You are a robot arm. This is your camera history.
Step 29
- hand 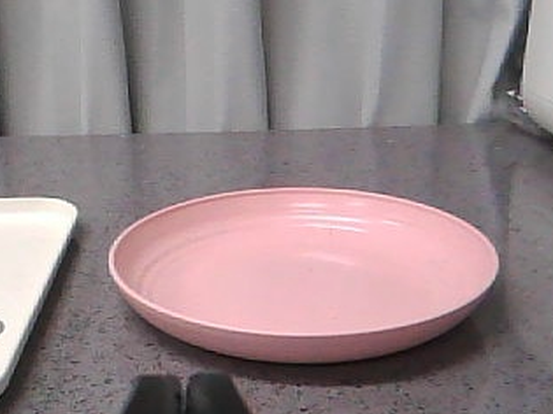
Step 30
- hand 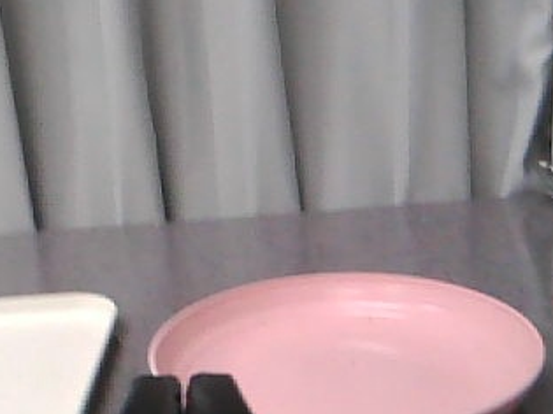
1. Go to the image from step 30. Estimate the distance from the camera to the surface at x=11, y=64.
The camera sees the surface at x=11, y=64 at a depth of 78.7 cm.
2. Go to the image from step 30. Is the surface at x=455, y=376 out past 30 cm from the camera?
Yes
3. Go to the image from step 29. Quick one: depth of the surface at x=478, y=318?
The distance from the camera to the surface at x=478, y=318 comes out to 44.5 cm.
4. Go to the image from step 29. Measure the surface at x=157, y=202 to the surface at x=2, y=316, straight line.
The vector from the surface at x=157, y=202 to the surface at x=2, y=316 has a length of 20.2 cm.
